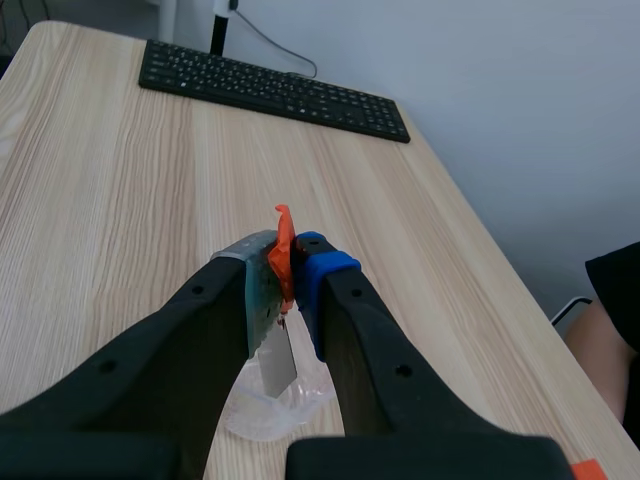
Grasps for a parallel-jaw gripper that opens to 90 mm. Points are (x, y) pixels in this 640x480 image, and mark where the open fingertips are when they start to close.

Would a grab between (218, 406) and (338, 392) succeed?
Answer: Yes

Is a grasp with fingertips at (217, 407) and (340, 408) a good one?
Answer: Yes

